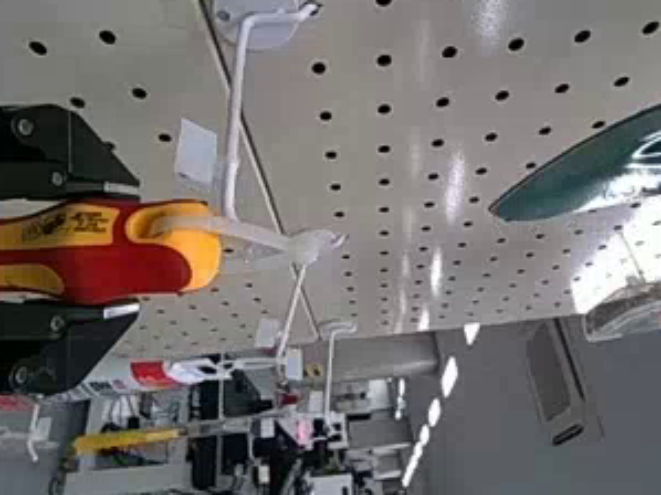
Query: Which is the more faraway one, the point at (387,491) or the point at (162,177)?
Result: The point at (387,491), it's more distant.
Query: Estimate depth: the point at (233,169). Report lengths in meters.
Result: The point at (233,169) sits about 0.16 metres away.
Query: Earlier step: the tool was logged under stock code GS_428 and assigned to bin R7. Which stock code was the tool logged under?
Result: GS_428
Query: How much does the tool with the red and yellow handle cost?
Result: I can't tell its price from this photo.
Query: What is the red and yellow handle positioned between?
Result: It is between the two black gripper jaws.
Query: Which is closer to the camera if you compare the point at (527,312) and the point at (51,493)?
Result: I'd say the point at (527,312).
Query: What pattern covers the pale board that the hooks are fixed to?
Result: It has rows of small, dark round holes.
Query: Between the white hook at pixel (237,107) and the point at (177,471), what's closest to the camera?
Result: The white hook at pixel (237,107), it seems.
